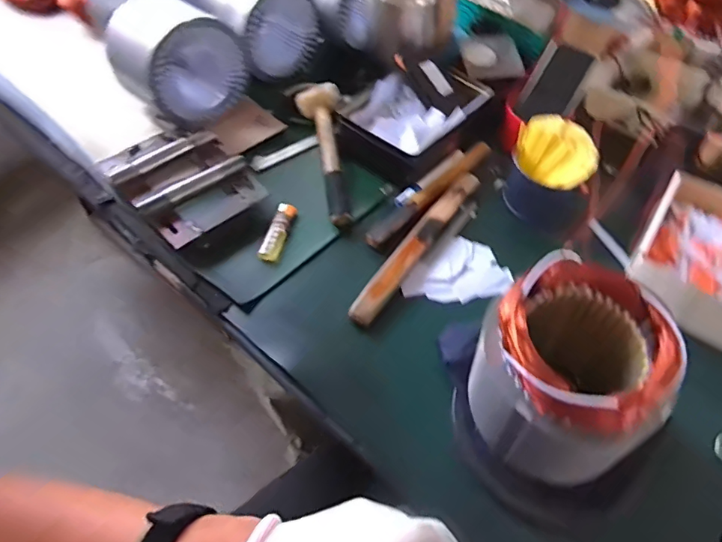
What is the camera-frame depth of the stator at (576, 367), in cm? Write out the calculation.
Edge pixels: (489, 449), (652, 293)
Actual size across the line of sight: about 19.2 cm
Apparent size = sqrt((652 - 489)^2 + (449 - 293)^2) = 226 px
Focal length: about 500 px
Distance = focal length * actual size / apparent size = 500 * 19.2 / 226 = 42.5 cm
